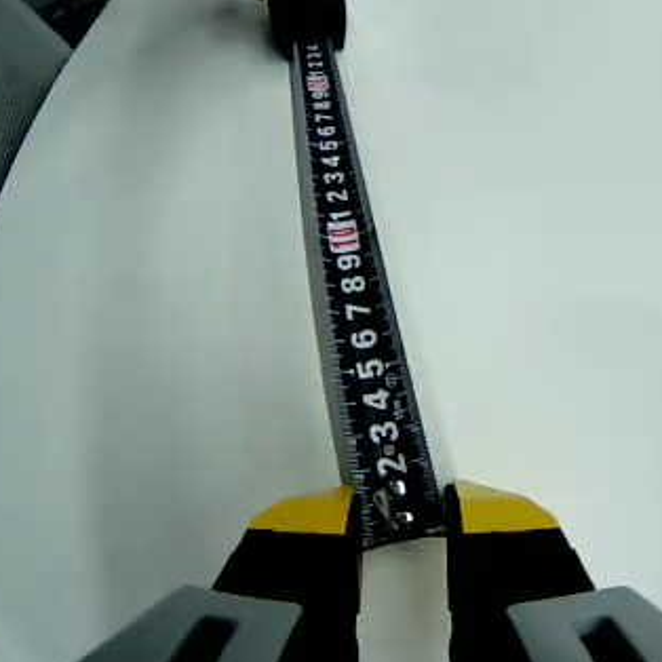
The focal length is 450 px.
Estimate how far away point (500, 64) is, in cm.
23.3
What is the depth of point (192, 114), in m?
0.220
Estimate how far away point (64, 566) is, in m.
0.107
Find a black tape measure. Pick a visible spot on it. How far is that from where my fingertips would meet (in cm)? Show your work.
Where the fingertips would meet: pixel (403, 484), depth ≈ 12.5 cm
Black tape measure: pixel (370, 395), depth ≈ 13.3 cm
Forward = object depth − fingertip depth = 13.3 − 12.5 = 0.8 cm
Right of the fingertips ≈ -1.0 cm
Down from the fingertips ≈ -2.7 cm
Straight-line distance = √(forward² + right² + down²) = √(0.8² + (-1.0)² + (-2.7)²) = 3.0 cm
